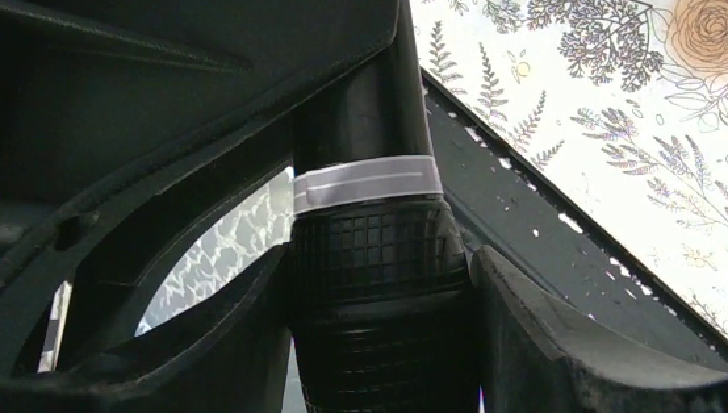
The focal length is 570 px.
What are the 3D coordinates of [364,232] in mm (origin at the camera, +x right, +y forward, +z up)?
(0, 122, -5)

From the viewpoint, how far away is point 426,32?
0.320 m

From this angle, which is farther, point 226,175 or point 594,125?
point 594,125

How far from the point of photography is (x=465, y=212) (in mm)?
344

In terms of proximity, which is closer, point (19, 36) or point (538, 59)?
point (19, 36)

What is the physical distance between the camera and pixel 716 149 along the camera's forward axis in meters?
0.250

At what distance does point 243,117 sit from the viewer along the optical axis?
0.382ft

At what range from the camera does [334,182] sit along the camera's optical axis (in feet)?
0.412

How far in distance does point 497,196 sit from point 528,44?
8.8cm

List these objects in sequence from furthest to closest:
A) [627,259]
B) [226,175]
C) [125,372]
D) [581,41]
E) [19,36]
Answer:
1. [627,259]
2. [581,41]
3. [226,175]
4. [19,36]
5. [125,372]

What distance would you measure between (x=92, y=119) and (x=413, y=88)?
6.8 cm

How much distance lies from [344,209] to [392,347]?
31 millimetres

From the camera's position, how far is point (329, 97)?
0.128 m

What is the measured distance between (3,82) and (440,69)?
248mm

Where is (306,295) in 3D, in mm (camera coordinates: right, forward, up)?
(-12, 126, -19)

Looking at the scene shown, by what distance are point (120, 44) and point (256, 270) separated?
0.053 meters

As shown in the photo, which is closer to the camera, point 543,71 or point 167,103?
point 167,103

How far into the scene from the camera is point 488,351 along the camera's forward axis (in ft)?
0.374

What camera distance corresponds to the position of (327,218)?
0.411 feet

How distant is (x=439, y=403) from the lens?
122 mm

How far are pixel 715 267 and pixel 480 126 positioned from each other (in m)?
0.139

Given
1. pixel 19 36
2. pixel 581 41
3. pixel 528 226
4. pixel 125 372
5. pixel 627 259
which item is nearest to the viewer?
pixel 125 372

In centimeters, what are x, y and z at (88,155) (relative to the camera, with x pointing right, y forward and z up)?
(-5.4, 11.2, 1.0)
